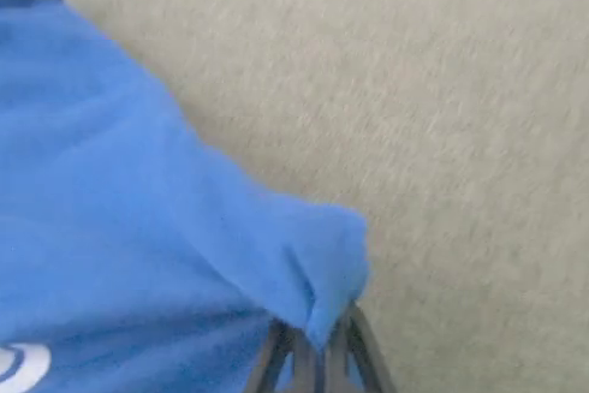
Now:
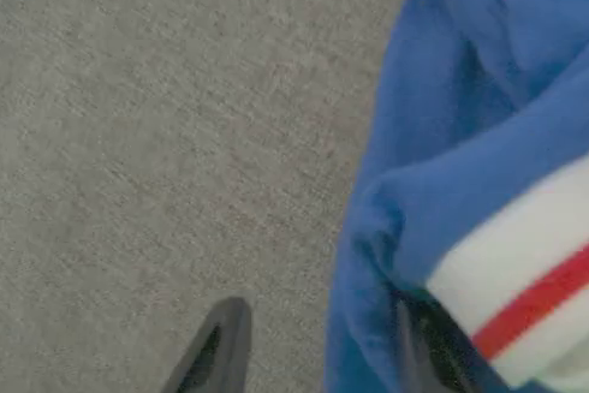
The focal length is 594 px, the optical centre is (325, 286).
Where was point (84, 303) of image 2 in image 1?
out of view
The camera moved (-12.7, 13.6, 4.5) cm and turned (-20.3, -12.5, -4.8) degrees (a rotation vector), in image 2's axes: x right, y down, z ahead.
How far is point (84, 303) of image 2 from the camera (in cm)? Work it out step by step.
Match in image 1: out of view, so can't triangulate
Depth by eye ≈ 15.7 cm
